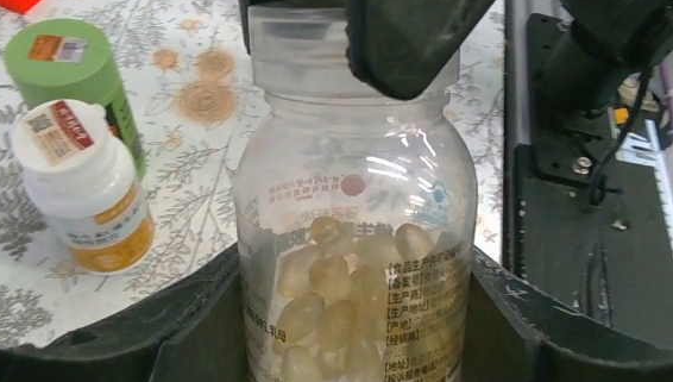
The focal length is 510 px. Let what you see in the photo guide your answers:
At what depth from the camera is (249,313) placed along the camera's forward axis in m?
0.109

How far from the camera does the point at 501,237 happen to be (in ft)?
1.192

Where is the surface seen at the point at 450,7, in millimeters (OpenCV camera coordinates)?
(17, -27, 73)

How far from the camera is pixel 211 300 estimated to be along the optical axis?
0.314ft

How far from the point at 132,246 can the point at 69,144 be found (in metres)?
0.085

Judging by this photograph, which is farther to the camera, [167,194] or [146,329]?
[167,194]

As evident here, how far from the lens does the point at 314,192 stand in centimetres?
9.3

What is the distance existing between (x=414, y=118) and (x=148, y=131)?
319mm

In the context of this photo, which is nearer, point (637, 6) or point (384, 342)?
point (384, 342)

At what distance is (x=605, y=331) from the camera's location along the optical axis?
0.078m

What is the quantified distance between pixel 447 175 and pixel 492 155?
1.066ft

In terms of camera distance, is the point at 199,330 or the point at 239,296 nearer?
the point at 199,330

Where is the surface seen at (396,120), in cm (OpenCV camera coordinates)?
(1.1, -1.3, 9.2)

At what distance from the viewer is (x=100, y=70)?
0.262 meters

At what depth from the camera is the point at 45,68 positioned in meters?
0.257

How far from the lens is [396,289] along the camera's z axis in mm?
94

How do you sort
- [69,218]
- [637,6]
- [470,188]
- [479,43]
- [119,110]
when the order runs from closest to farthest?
[470,188] < [69,218] < [119,110] < [637,6] < [479,43]

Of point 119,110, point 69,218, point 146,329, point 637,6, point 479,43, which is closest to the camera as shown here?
point 146,329

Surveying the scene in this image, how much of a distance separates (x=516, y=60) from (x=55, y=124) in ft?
1.259

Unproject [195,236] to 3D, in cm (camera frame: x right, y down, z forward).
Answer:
(-9.0, 2.9, 33.5)

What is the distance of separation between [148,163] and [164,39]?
0.125m

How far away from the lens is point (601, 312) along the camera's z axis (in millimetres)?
337

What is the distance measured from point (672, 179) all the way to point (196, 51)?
16.12 inches
